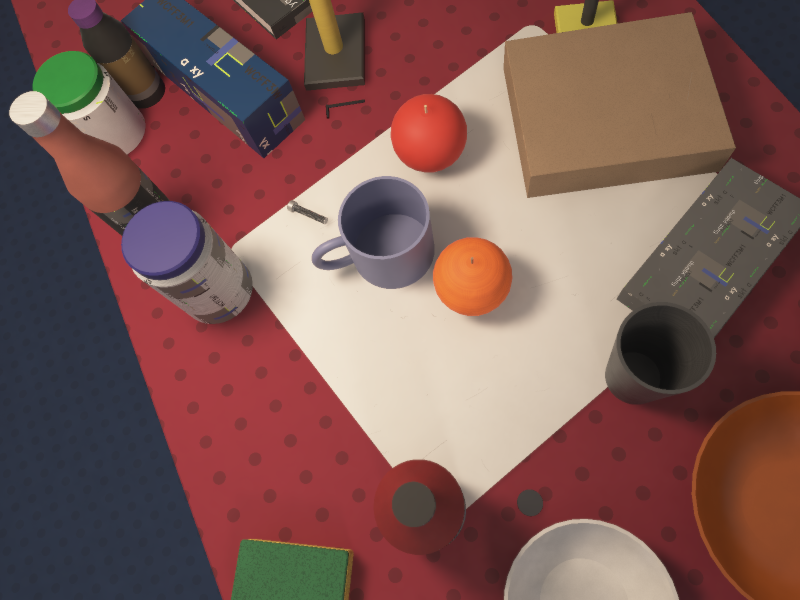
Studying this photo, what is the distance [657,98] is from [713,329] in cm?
23.9

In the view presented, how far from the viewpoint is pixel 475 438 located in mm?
588

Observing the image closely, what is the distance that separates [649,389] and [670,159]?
0.256 m

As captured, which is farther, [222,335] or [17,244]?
[17,244]

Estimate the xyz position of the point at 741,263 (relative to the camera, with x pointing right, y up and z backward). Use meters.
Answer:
(0.314, 0.034, -0.582)

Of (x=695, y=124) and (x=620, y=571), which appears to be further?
(x=695, y=124)

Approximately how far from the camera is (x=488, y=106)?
707mm

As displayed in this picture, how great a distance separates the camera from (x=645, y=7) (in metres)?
0.730

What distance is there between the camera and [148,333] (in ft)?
2.176

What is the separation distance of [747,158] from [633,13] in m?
0.218

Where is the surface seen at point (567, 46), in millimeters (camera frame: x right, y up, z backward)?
(177, 267, -667)

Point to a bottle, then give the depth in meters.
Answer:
[117,53], 0.682 meters

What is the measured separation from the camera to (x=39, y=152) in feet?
5.574

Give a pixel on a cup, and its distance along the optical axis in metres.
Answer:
(659,353), 0.571 metres

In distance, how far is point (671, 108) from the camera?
24.74 inches

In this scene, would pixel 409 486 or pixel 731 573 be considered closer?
pixel 409 486

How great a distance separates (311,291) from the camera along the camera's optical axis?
0.656 metres

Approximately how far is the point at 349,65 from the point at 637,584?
604 mm

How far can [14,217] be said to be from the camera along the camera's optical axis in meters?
1.638
